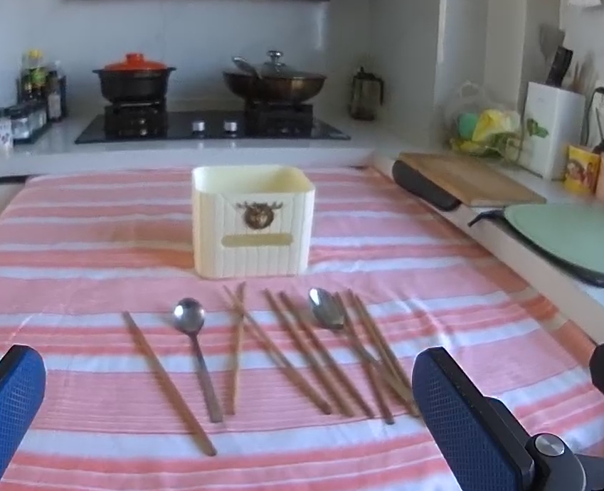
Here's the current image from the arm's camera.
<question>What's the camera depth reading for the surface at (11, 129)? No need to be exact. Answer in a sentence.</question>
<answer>The surface at (11, 129) lies at roughly 36 inches from the camera.</answer>
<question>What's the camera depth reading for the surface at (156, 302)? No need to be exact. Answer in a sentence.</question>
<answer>The surface at (156, 302) lies at roughly 21 inches from the camera.</answer>
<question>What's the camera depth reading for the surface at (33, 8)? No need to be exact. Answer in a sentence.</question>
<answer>The surface at (33, 8) lies at roughly 45 inches from the camera.</answer>
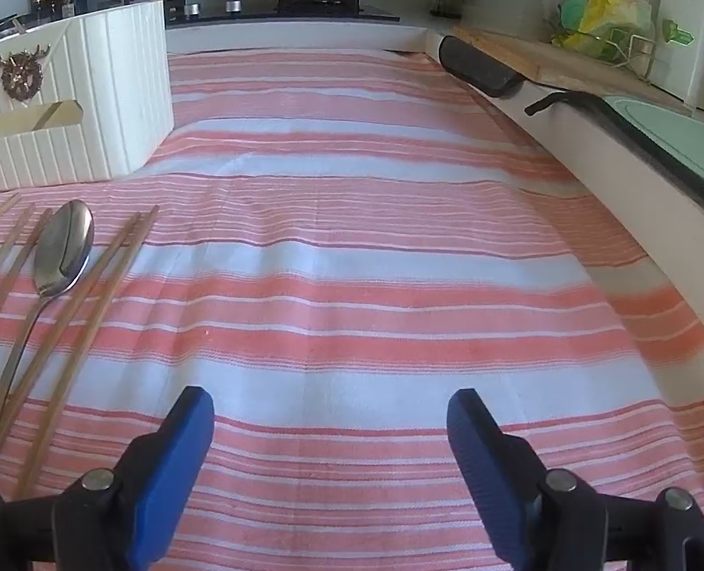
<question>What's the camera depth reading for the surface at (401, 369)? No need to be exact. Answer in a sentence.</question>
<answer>The surface at (401, 369) lies at roughly 7 inches from the camera.</answer>
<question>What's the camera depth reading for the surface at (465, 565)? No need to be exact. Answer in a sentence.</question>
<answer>The surface at (465, 565) lies at roughly 4 inches from the camera.</answer>
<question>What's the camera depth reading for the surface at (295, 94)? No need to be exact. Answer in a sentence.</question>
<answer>The surface at (295, 94) lies at roughly 17 inches from the camera.</answer>
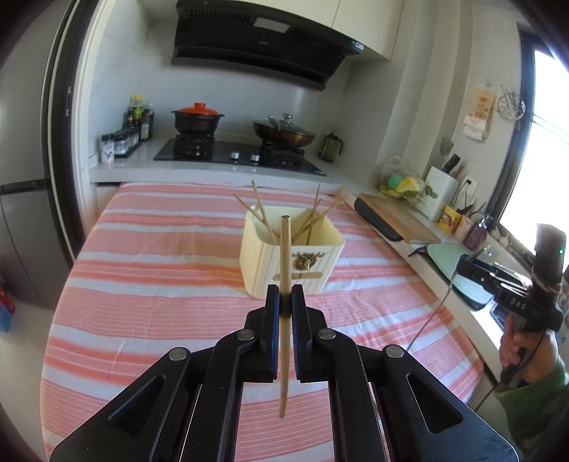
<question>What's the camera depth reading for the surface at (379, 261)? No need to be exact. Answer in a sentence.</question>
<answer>The surface at (379, 261) lies at roughly 23 inches from the camera.</answer>
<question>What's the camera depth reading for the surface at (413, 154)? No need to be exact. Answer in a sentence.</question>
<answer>The surface at (413, 154) lies at roughly 38 inches from the camera.</answer>
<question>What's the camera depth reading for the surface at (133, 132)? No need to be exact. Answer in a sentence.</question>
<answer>The surface at (133, 132) lies at roughly 29 inches from the camera.</answer>
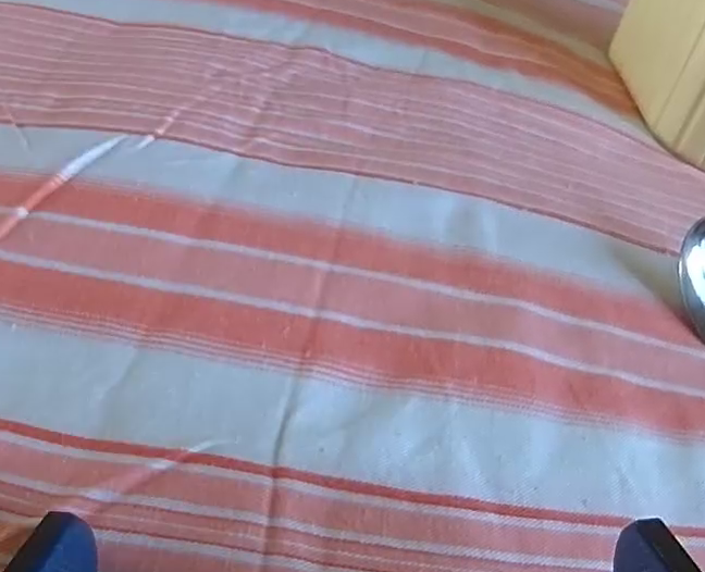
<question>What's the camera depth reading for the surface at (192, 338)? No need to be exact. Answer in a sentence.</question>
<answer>The surface at (192, 338) lies at roughly 6 inches from the camera.</answer>
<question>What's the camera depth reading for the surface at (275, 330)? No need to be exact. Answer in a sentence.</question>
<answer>The surface at (275, 330) lies at roughly 6 inches from the camera.</answer>
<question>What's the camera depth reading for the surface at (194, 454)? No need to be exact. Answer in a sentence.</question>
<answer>The surface at (194, 454) lies at roughly 5 inches from the camera.</answer>
